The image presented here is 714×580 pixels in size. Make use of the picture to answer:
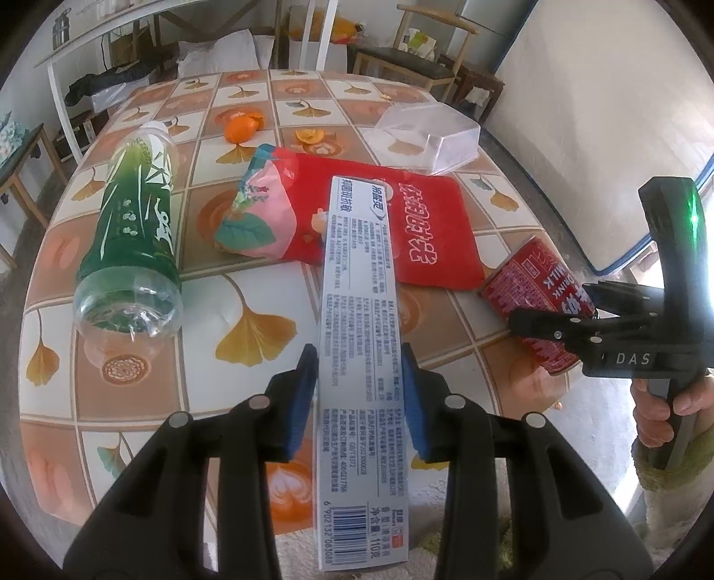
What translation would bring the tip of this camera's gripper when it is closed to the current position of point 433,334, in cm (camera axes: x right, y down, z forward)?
(5.1, -0.1, 5.2)

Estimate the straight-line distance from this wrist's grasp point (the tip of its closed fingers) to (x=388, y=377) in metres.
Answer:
0.03

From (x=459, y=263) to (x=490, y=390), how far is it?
0.340ft

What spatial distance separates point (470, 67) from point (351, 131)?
1431 mm

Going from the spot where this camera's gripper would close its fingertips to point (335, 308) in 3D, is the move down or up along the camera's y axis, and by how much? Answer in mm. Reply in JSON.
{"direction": "up", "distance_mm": 25}

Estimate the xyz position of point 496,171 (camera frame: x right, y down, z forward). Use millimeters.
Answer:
(197, -162, 335)

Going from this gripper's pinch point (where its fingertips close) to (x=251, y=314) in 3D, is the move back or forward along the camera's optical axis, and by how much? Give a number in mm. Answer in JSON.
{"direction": "forward", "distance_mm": 35}

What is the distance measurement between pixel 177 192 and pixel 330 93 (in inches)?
12.00

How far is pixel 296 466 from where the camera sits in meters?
0.12

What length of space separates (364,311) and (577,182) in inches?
64.10

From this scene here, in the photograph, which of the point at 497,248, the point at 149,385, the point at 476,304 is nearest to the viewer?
the point at 149,385

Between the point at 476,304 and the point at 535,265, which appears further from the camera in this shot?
the point at 476,304

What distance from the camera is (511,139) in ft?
4.59

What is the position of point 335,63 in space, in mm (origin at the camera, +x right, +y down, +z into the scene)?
(-148, -1410, 1325)

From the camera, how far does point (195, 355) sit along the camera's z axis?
14.3cm

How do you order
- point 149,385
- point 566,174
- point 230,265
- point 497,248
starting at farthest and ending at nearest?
1. point 566,174
2. point 497,248
3. point 230,265
4. point 149,385

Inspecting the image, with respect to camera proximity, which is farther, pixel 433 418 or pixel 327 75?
pixel 327 75

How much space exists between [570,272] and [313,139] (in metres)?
0.28

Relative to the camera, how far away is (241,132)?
0.813 feet

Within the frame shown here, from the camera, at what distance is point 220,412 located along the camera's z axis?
13.0 cm

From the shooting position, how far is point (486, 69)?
137.0 centimetres

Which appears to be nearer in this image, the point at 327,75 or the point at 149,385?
the point at 149,385

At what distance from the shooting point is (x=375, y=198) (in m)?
0.16

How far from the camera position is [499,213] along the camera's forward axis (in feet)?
0.91

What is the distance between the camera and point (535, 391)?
0.574 ft

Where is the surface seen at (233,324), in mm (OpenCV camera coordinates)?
(-79, 25, 159)

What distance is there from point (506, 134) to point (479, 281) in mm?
1786
